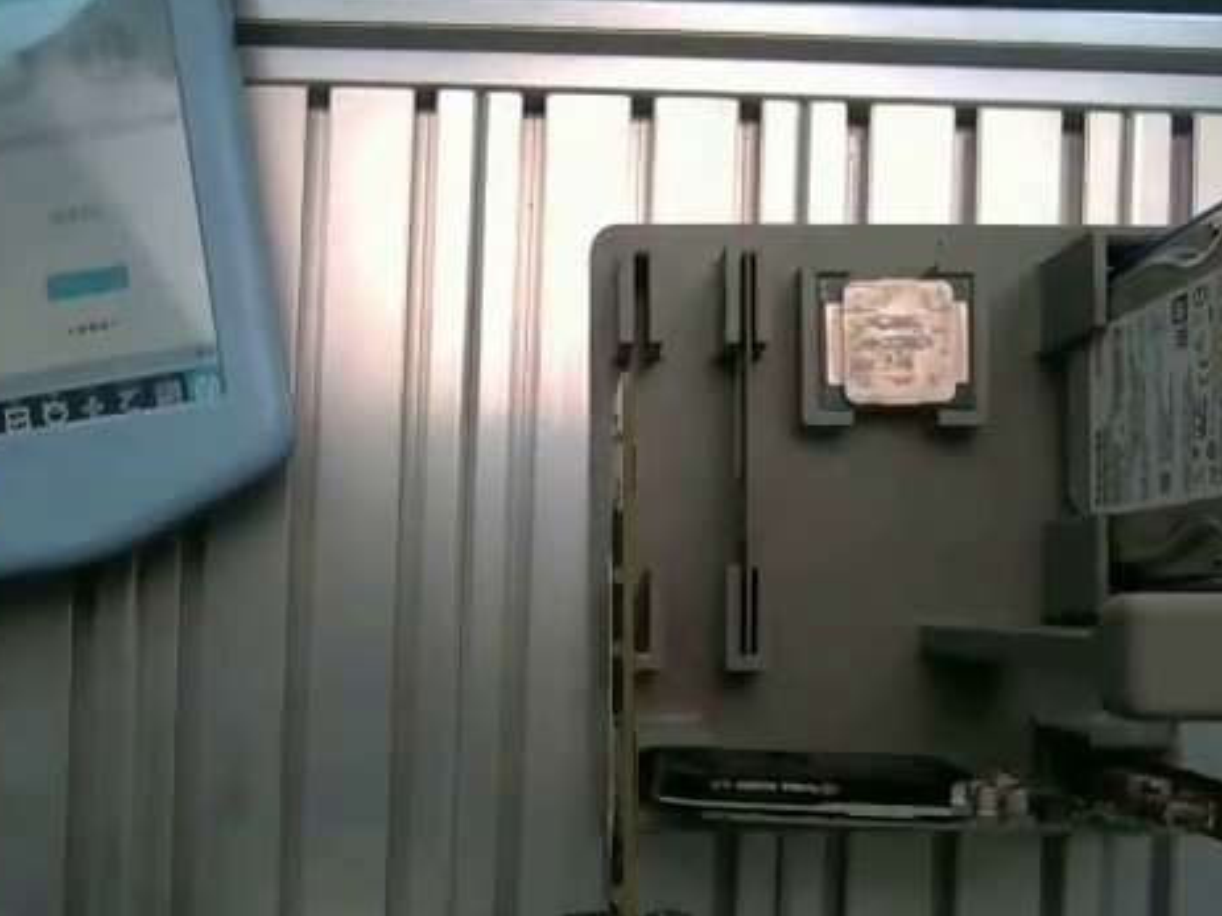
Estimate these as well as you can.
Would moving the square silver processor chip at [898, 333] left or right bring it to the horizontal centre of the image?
left
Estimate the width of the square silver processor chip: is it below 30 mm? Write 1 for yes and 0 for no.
0
